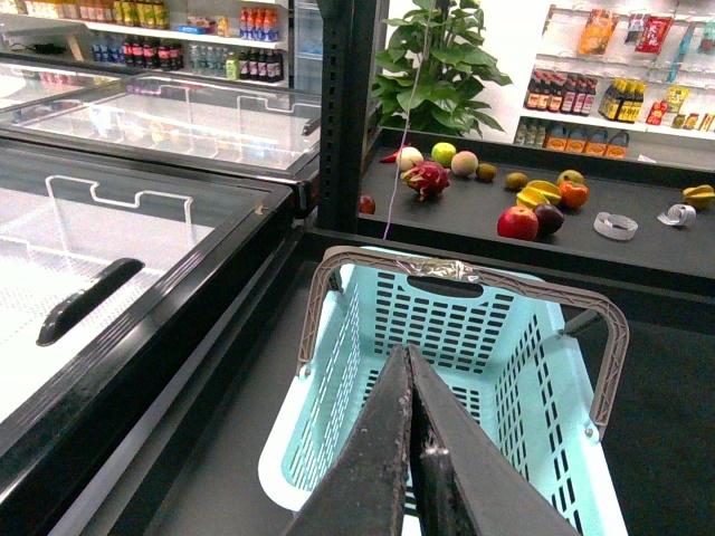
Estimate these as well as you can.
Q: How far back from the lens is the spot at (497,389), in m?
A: approximately 0.669m
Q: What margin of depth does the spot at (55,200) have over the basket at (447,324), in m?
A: approximately 0.299m
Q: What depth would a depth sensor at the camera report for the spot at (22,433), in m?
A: approximately 0.398m
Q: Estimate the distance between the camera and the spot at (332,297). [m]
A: approximately 0.528m
